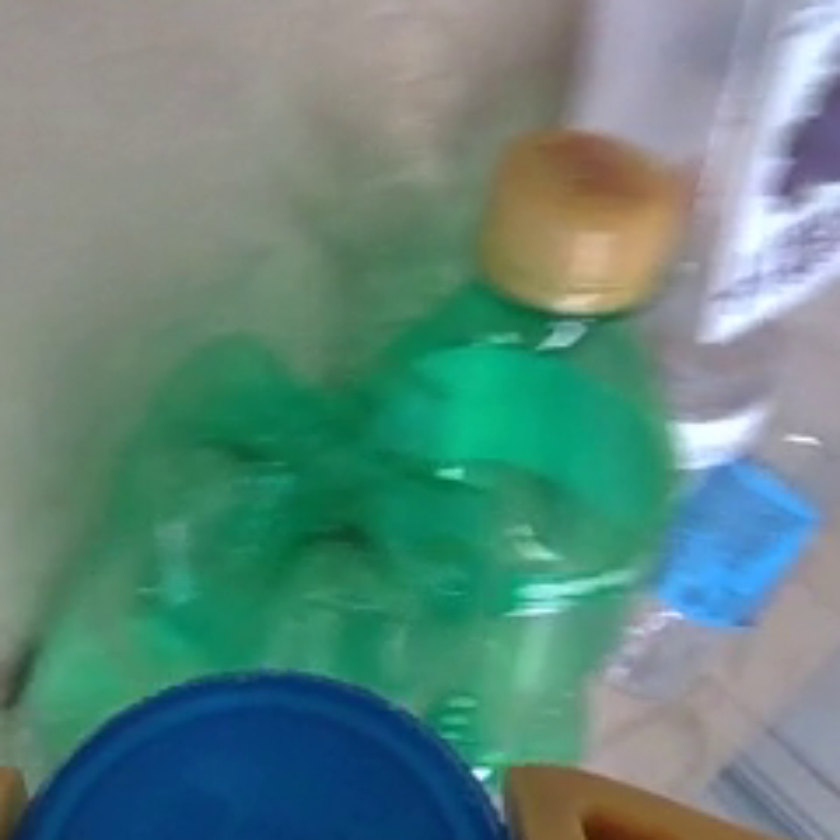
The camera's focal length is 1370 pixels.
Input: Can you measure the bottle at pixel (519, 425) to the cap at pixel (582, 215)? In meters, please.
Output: The bottle at pixel (519, 425) and the cap at pixel (582, 215) sit about 0.039 m from each other.
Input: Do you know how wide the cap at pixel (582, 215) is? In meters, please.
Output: The true width of the cap at pixel (582, 215) is 0.030 m.
